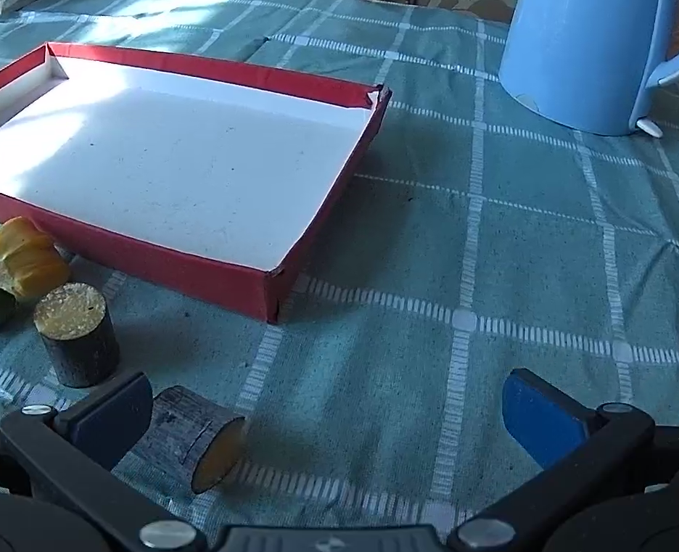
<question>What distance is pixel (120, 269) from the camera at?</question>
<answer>Approximately 10.6 inches</answer>
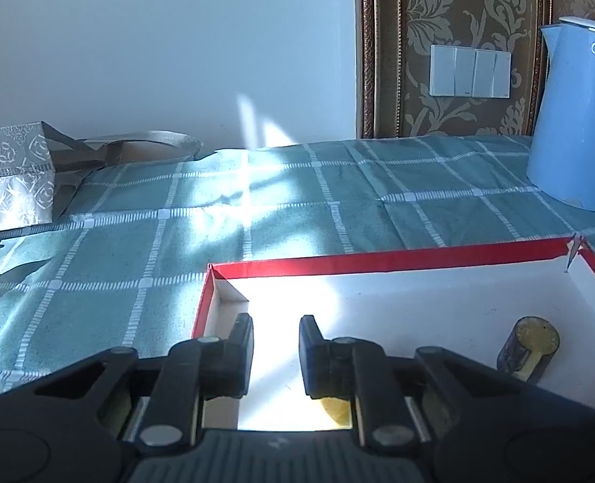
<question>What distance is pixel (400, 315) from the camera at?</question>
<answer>Approximately 10.9 inches</answer>
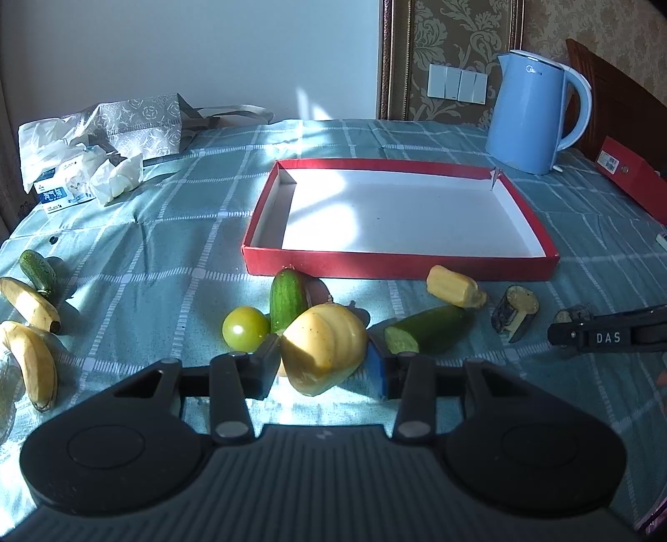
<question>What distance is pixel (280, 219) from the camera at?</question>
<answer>Approximately 13.6 inches</answer>
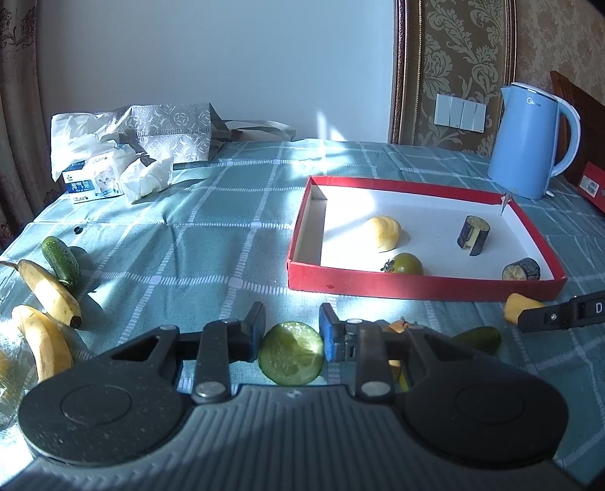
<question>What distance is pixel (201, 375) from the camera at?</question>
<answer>Approximately 2.5 inches</answer>
